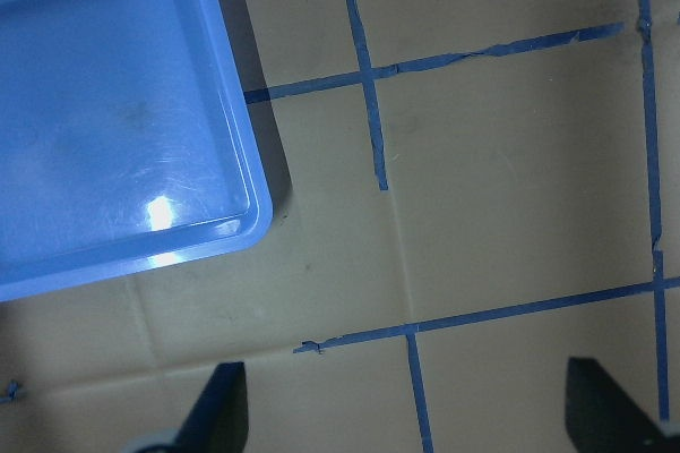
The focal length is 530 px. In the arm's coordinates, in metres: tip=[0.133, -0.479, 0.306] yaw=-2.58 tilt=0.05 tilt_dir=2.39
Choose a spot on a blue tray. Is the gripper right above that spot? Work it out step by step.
Blue tray: at (131, 167)
Going straight down, the gripper lands at: (374, 190)
Error right in the picture: about -0.211 m
Error up in the picture: about 0.027 m
Picture right, in the arm's axes = (cos(yaw), sin(yaw)) = (cos(-2.58), sin(-2.58)) = (-0.846, -0.533)
Picture up, in the arm's axes = (-sin(yaw), cos(yaw)) = (0.533, -0.846)
Move = error right * picture right + error up * picture up = -0.211 * (-0.846, -0.533) + 0.027 * (0.533, -0.846) = (0.193, 0.090) m
Goal = tip + move = (0.133, -0.479) + (0.193, 0.090) = (0.326, -0.389) m
Length of the move = sqrt(0.193^2 + 0.090^2) = 0.213 m
Lined up (within 0.02 m)? 0.213 >= 0.02, so no
